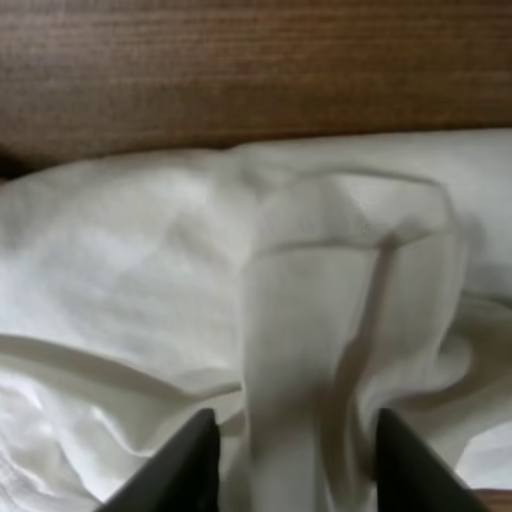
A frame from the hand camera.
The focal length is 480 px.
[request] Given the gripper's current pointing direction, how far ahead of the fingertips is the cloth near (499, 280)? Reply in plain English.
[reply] Depth-wise, along the approach, the cloth near (499, 280) lies in front of the fingers by 2.6 inches.
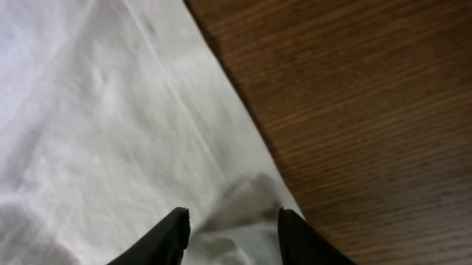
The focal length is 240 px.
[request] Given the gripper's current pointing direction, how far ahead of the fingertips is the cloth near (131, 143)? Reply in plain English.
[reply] Depth-wise, along the approach, the cloth near (131, 143) lies in front of the fingers by 1.3 inches.
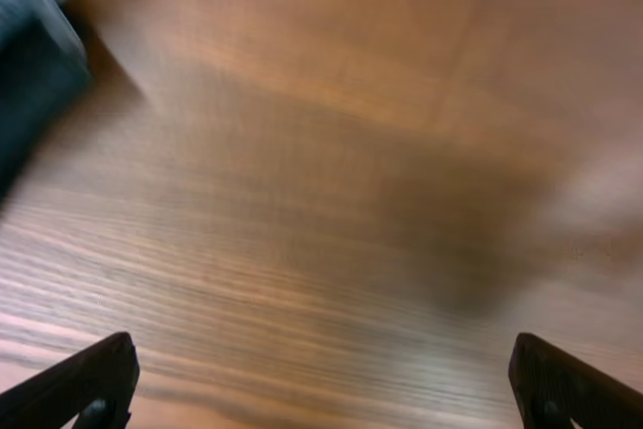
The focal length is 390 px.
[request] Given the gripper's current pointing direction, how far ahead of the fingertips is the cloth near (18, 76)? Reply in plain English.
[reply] Depth-wise, along the approach, the cloth near (18, 76) lies in front of the fingers by 5.4 inches.
